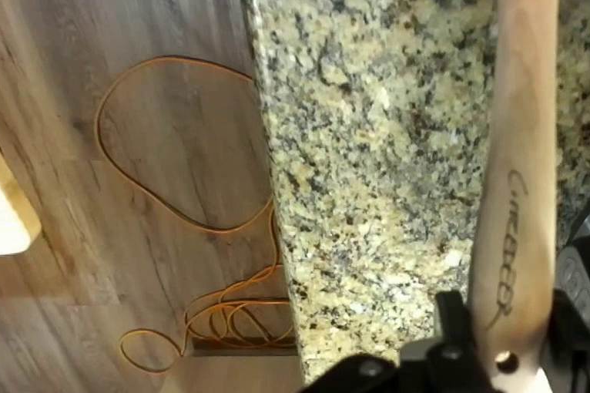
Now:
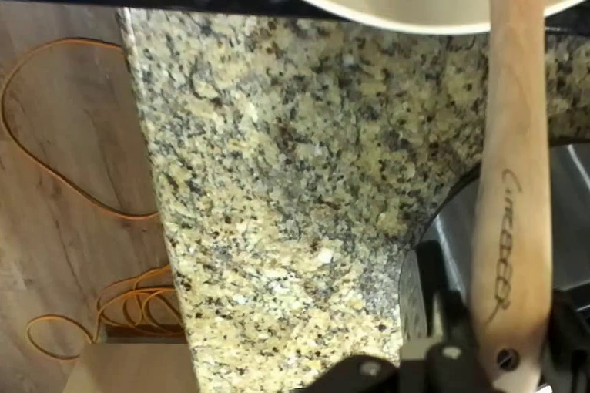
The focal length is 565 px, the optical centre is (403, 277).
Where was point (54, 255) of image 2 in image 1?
[145, 270]
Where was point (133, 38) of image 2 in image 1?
[260, 21]
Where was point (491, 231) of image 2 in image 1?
moved
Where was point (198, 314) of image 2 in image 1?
[312, 325]
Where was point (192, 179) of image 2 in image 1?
[314, 176]
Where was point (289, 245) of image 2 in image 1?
[414, 247]
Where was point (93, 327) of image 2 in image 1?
[181, 341]
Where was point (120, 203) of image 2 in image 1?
[206, 218]
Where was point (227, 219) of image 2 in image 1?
[349, 220]
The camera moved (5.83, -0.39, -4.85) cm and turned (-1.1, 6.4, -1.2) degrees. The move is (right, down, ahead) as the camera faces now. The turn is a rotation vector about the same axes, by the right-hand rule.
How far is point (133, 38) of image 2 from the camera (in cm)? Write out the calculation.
Match in image 1: (260, 21)
Lens distortion: small
Without the rotation = (260, 21) rotated by (1.1, -6.4, 1.2) degrees = (195, -5)
Parallax in x = 195 − 133 = 62 px
Pixels from centre = 195 − 403 = -208 px
Depth = (focal length × move right − pixels from centre × move ahead) ÷ parallax = (565 × 5.83 − (-208) × (-4.85)) ÷ 62 = (3293.95 − 1008.8) ÷ 62 = 2285.15 ÷ 62 = 36.9 cm
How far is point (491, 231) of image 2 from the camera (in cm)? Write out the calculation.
Match in image 1: it moved, so can't triangulate
Depth ≈ 15.8 cm
